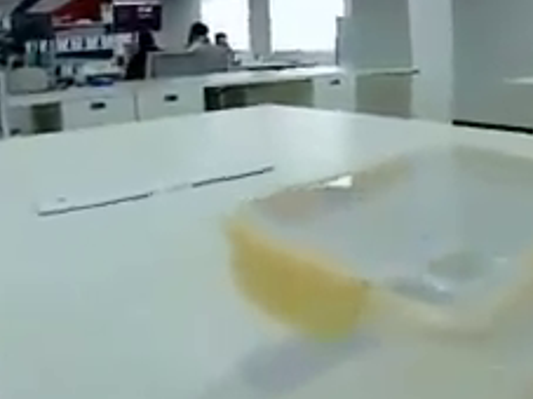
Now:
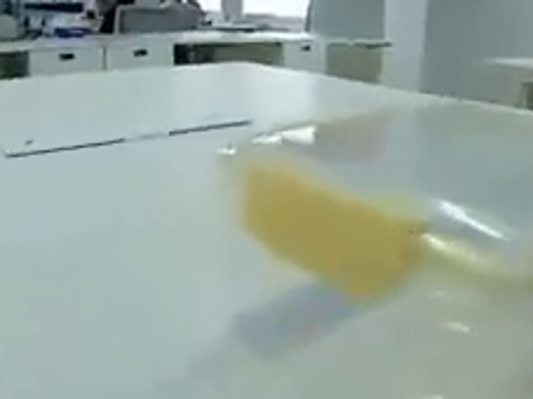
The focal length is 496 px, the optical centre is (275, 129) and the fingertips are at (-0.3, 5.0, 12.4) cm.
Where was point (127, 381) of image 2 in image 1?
out of view
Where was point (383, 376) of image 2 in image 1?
out of view
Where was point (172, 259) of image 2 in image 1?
[190, 307]
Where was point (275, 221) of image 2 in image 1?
[263, 278]
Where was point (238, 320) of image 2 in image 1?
[240, 361]
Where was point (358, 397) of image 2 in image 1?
out of view
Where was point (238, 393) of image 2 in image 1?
out of view
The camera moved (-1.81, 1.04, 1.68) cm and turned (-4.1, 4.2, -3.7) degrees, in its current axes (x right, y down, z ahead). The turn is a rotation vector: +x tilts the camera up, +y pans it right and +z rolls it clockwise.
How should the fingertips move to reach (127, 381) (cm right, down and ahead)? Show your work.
In image 1: out of view, so can't triangulate
Estimated depth ≈ 16.0 cm
Right of the camera ≈ -5.4 cm
Down from the camera ≈ 9.3 cm
Offset = (right, down, depth) − fingertips = (-5.4, 9.3, 16.0) − (-0.3, 5.0, 12.4) = (-5.1, 4.3, 3.6) cm
Would the fingertips close on that exact spot? no
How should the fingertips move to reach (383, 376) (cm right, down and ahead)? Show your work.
In image 1: out of view, so can't triangulate
Estimated depth ≈ 16.8 cm
Right of the camera ≈ 4.1 cm
Down from the camera ≈ 9.4 cm
Offset = (right, down, depth) − fingertips = (4.1, 9.4, 16.8) − (-0.3, 5.0, 12.4) = (4.4, 4.4, 4.4) cm
Would the fingertips close on that exact spot? no
